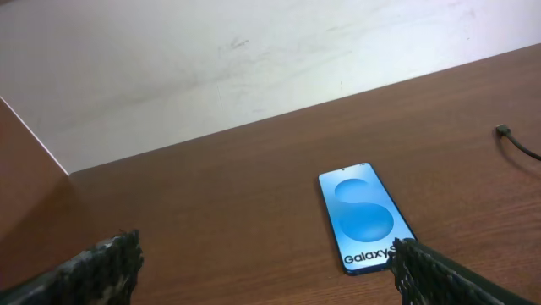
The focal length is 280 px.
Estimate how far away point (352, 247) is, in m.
0.275
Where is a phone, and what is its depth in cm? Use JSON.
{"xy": [368, 223], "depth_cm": 29.4}
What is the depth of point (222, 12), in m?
0.519
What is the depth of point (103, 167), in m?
0.666
